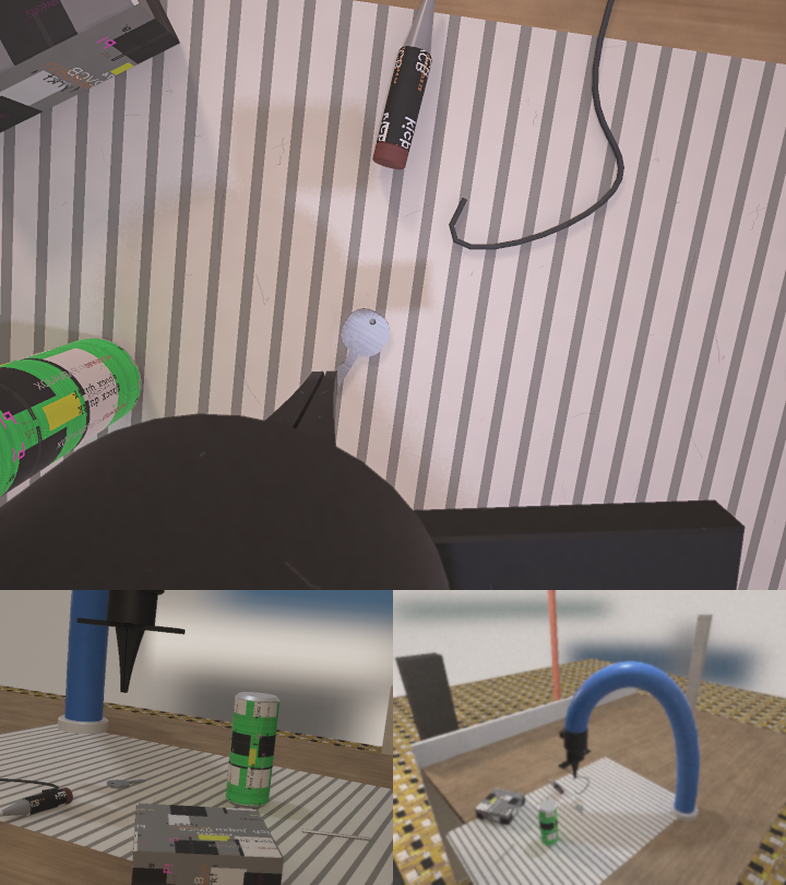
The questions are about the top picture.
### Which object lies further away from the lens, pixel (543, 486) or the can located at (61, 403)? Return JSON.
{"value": "pixel (543, 486)"}

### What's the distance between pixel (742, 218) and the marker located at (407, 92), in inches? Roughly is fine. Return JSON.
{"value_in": 8}

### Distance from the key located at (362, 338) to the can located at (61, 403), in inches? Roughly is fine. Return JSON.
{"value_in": 6}

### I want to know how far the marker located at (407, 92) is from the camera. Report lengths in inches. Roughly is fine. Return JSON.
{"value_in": 9}

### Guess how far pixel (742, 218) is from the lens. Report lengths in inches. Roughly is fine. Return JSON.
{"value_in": 10}

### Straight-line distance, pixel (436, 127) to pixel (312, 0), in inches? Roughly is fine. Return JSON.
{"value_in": 4}

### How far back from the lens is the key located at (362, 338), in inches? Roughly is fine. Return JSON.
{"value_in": 10}

